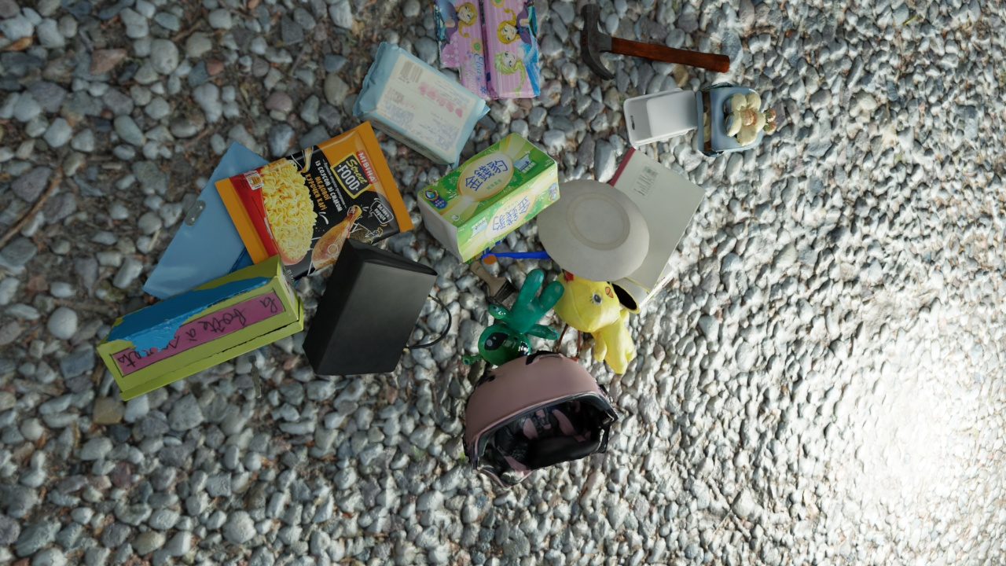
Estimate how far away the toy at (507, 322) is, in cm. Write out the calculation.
Edges: (465, 363), (562, 285)
Real size ≈ 19.5 cm
Apparent size = sqrt((562 - 465)^2 + (363 - 285)^2) = 124 px
Focal length ≈ 720 px
Depth = focal length * real size / apparent size = 720 * 19.5 / 124 = 113.2 cm
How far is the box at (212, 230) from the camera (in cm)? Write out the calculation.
Edges: (253, 151), (162, 299)
Real size ≈ 23.2 cm
Apparent size = sqrt((253 - 162)^2 + (299 - 151)^2) = 174 px
Depth = focal length * real size / apparent size = 720 * 23.2 / 174 = 96.0 cm
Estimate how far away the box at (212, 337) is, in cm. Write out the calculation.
Edges: (107, 369), (296, 292)
Real size ≈ 25.0 cm
Apparent size = sqrt((296 - 107)^2 + (369 - 292)^2) = 204 px
Depth = focal length * real size / apparent size = 720 * 25.0 / 204 = 88.2 cm
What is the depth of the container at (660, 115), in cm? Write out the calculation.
Edges: (625, 123), (696, 109)
Real size ≈ 12.3 cm
Apparent size = sqrt((696 - 625)^2 + (123 - 109)^2) = 72 px
Depth = focal length * real size / apparent size = 720 * 12.3 / 72 = 123.0 cm
